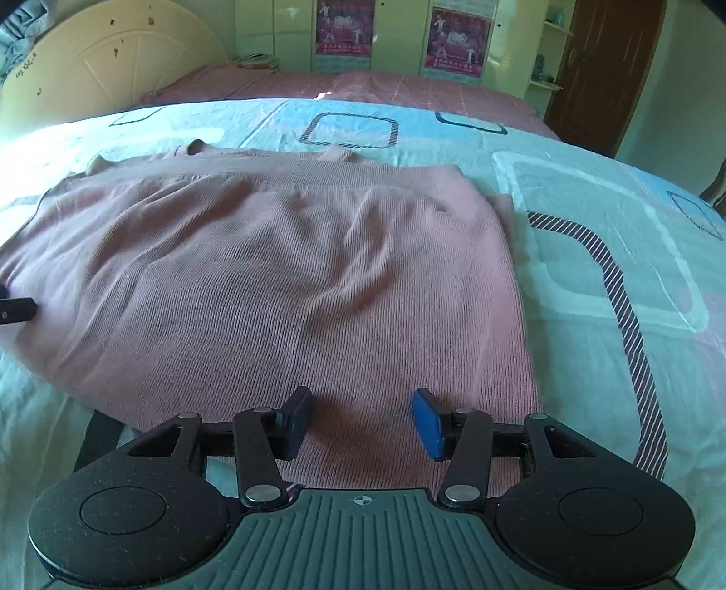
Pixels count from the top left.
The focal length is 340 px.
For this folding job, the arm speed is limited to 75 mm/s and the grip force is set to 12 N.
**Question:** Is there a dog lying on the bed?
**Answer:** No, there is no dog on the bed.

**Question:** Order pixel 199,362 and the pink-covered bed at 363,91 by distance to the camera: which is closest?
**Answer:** Pixel 199,362.

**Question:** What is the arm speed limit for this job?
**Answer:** The arm speed limit is 75 mm/s.

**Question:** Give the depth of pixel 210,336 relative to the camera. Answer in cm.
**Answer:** About 17.3 centimeters.

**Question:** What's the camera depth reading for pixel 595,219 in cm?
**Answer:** About 28.7 centimeters.

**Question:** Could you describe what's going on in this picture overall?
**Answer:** A dusty pink ribbed piece of fabric, which looks like a garment, is laid out on a bed with a patterned light blue-green sheet. A black and grey gripper is in the foreground. Behind the bed are another surface covered in pink, pale cabinets with two posters and a brown door.

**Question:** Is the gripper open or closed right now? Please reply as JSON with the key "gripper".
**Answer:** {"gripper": "open"}

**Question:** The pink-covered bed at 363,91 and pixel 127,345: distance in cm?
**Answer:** About 135.8 centimeters.

